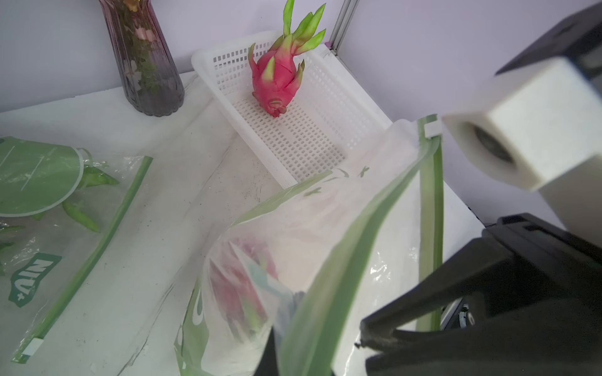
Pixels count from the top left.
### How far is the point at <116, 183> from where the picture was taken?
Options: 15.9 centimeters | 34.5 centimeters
34.5 centimeters

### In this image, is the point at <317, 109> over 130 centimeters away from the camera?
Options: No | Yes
No

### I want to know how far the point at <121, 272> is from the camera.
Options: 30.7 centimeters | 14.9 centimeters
30.7 centimeters

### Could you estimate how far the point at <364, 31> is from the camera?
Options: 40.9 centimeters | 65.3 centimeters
65.3 centimeters

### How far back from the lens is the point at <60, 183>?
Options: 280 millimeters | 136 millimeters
280 millimeters

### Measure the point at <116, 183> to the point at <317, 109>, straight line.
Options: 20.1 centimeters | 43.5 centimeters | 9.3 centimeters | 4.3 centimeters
43.5 centimeters

